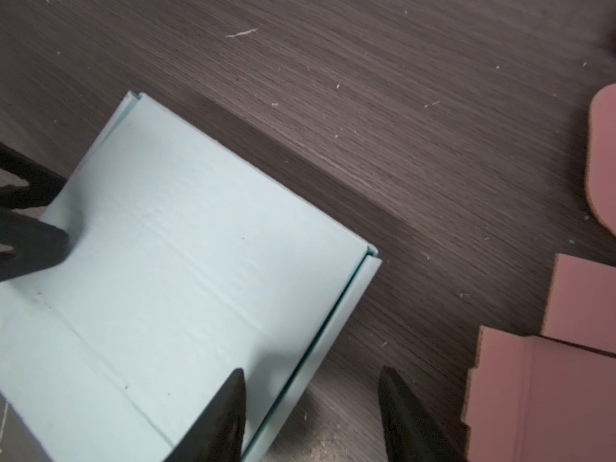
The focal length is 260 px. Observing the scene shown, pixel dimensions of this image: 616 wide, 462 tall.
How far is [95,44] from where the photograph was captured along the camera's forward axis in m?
0.212

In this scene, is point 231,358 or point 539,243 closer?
point 231,358

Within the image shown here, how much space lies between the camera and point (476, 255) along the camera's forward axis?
0.443 ft

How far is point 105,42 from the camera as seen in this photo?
211mm

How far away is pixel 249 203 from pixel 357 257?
0.053m

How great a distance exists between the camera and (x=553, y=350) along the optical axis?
12.2 centimetres

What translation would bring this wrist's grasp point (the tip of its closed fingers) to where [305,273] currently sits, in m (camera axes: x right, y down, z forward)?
(-0.002, -0.035, 0.014)

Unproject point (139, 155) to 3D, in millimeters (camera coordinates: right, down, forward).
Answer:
(-85, -36, 134)

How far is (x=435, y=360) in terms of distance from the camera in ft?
0.428

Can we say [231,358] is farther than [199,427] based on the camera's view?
Yes

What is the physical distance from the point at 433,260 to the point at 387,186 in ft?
0.152

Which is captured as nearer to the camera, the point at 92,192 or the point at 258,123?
the point at 92,192

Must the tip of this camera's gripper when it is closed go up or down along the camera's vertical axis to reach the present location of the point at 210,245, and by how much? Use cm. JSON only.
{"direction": "up", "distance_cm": 4.5}

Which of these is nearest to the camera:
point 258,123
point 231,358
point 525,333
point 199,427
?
point 199,427

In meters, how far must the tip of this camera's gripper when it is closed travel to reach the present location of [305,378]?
0.008

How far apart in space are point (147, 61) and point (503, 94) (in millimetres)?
244

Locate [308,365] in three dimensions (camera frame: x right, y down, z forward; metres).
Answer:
(0.000, 0.049, 0.101)

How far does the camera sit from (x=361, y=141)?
0.516ft

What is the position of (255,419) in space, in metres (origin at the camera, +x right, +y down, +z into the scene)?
(-0.015, 0.050, 0.073)

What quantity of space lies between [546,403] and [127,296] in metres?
0.200

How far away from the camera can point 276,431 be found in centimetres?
10.0

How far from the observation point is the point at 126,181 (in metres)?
0.131

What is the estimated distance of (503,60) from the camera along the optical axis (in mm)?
150

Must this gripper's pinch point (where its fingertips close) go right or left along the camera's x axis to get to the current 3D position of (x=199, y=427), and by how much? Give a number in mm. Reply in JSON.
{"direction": "left", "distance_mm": 28}

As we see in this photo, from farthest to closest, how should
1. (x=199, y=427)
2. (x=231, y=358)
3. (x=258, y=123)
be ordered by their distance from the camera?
(x=258, y=123) > (x=231, y=358) > (x=199, y=427)

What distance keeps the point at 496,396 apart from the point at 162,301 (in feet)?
0.483

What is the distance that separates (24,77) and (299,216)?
27.9cm
